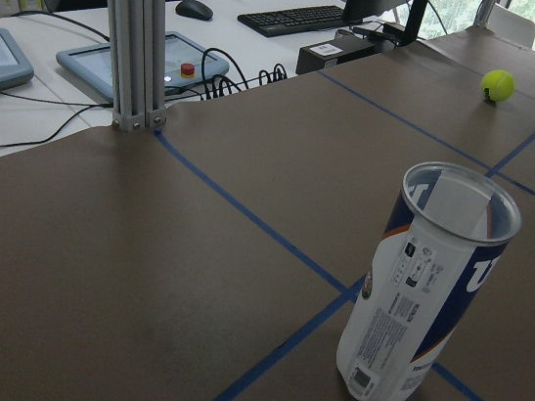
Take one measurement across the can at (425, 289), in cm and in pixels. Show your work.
Actual size ≈ 6.8 cm
Edges: (374, 257), (462, 313)
Size in the image = √((462 - 374)² + (313 - 257)²) = 104 px
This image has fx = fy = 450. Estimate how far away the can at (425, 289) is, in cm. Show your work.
Distance from the camera = focal length · actual size / size in the image = 450 · 6.8 / 104 = 29.4 cm
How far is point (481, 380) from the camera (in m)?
0.425
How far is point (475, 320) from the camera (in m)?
0.483
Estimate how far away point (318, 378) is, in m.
0.395
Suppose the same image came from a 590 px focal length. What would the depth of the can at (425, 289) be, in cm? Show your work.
Distance from the camera = focal length · actual size / size in the image = 590 · 6.8 / 104 = 38.6 cm
